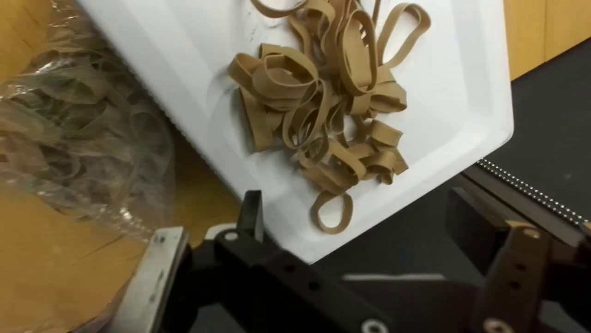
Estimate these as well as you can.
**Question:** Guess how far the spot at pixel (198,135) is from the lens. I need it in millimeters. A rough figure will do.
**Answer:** 247

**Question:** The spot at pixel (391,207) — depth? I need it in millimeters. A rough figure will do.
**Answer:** 344

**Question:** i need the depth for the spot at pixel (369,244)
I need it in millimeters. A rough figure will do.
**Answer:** 475

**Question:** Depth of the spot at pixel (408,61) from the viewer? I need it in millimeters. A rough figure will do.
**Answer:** 277

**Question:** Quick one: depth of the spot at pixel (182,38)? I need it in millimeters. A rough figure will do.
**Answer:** 217

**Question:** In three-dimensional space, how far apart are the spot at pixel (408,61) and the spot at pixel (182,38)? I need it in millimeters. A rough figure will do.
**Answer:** 175

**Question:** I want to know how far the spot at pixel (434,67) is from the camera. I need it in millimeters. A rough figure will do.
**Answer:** 287

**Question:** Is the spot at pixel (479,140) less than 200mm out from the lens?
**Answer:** no

